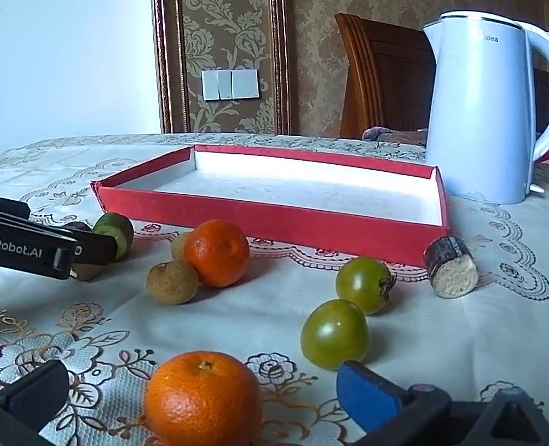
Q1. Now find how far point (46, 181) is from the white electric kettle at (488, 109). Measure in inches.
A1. Looks like 23.9in.

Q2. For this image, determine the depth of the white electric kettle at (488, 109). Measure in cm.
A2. Roughly 43.7cm from the viewpoint.

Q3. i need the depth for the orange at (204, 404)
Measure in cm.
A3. Roughly 12.1cm.

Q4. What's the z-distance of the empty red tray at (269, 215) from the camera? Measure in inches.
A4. The depth is 12.6in.

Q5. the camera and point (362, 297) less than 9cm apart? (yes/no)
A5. No

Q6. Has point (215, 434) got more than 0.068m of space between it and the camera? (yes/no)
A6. Yes

